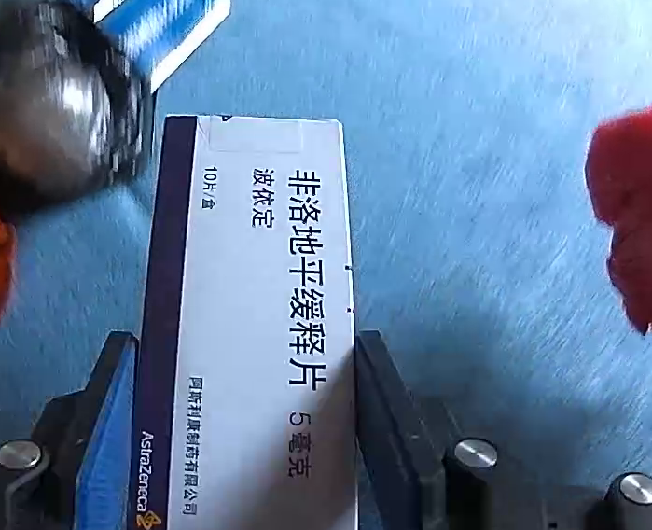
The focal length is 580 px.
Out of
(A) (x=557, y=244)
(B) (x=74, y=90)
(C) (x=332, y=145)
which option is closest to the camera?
(C) (x=332, y=145)

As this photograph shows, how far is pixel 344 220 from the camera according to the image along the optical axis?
0.431 ft

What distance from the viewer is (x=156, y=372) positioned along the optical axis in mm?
109

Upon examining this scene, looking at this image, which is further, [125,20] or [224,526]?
[125,20]

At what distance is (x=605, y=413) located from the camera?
0.585 feet

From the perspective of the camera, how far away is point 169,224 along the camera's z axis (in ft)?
0.412

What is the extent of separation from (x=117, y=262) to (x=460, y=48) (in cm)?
18.6

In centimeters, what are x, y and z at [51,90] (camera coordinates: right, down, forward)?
(-8.9, -5.6, 16.4)

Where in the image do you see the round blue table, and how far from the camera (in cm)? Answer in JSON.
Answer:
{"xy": [425, 6], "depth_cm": 27.2}

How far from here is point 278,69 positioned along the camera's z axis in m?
0.239

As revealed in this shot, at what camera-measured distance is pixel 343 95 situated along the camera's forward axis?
0.234 meters

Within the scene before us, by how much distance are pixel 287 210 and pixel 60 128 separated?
0.088 metres

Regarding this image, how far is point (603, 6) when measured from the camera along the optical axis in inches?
11.64

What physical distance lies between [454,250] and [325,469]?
0.385 ft

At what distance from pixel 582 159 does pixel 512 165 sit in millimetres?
37

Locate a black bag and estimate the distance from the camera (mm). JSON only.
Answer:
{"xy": [53, 112], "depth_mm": 163}

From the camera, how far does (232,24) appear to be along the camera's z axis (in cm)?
25.1

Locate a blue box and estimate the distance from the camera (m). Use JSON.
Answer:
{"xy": [154, 6], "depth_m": 0.223}

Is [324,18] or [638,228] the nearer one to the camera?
[638,228]

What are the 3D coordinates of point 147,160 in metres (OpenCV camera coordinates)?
(-0.068, -0.039, 0.208)

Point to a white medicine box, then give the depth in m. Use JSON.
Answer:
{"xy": [255, 332], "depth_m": 0.115}
